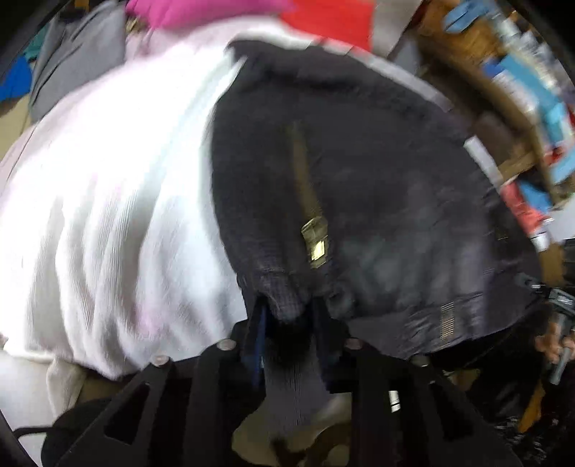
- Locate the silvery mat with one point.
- Not in the image.
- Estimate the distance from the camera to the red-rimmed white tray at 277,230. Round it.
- Red-rimmed white tray not visible.
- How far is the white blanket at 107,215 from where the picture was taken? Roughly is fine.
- 125mm.
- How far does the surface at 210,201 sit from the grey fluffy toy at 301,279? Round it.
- No grey fluffy toy in this image.
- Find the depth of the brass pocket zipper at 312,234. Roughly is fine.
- 149mm.
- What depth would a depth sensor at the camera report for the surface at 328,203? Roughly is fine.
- 160mm.
